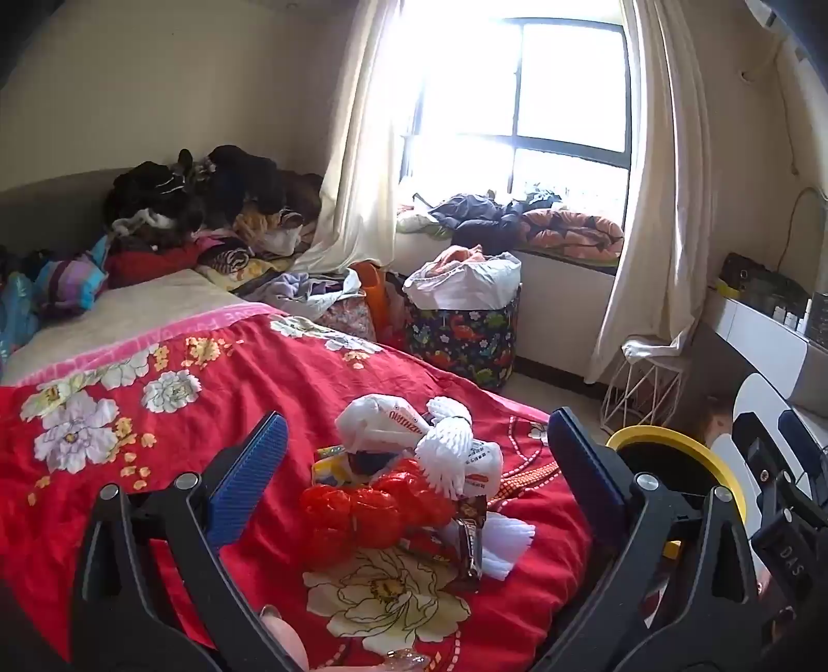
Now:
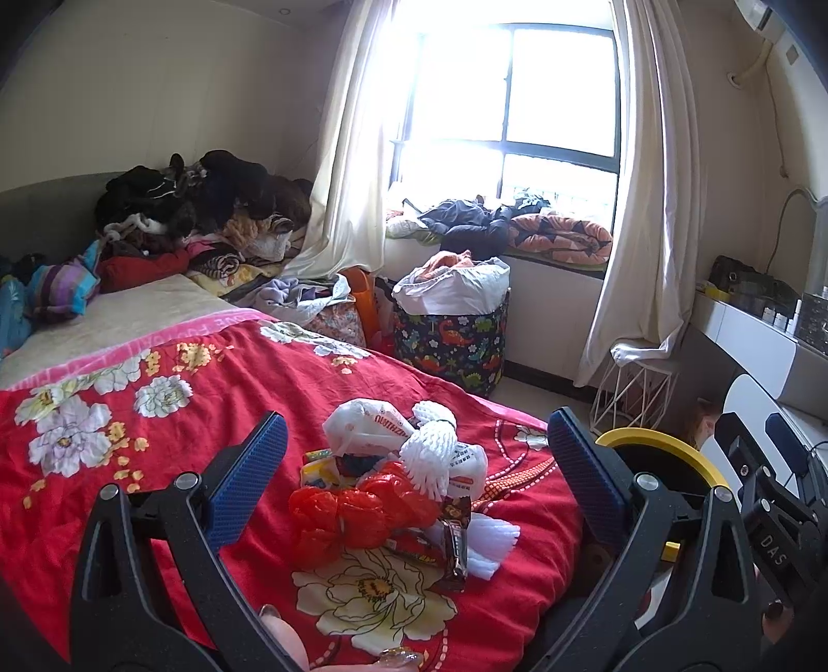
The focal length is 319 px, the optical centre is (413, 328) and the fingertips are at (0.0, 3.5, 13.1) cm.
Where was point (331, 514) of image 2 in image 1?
[343, 513]
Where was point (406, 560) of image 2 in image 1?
[420, 559]
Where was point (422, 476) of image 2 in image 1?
[437, 474]
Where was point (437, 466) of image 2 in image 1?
[453, 464]
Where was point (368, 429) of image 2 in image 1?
[382, 426]
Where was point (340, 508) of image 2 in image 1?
[353, 507]
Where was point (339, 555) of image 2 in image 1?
[351, 555]
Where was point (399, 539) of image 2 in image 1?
[413, 539]
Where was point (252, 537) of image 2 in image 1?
[261, 536]
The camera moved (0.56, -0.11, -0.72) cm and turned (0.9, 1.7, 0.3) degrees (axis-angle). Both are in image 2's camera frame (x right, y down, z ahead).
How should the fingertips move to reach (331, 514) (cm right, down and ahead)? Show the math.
Match in image 1: (343, 513)
Lens distortion: too large to triangulate
Depth by eye ≈ 20.3 cm
Right of the camera ≈ -6.2 cm
Down from the camera ≈ 13.9 cm
From the fingertips = (right, down, depth) - fingertips = (-6.2, 13.9, 20.3) - (0.0, 3.5, 13.1) = (-6.2, 10.4, 7.2) cm
Between the fingers? no
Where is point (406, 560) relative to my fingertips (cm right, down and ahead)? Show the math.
Match in image 1: (420, 559)
Lens distortion: too large to triangulate
Depth by eye ≈ 21.2 cm
Right of the camera ≈ -0.6 cm
Down from the camera ≈ 19.1 cm
From the fingertips = (right, down, depth) - fingertips = (-0.6, 19.1, 21.2) - (0.0, 3.5, 13.1) = (-0.6, 15.6, 8.1) cm
Between the fingers? no
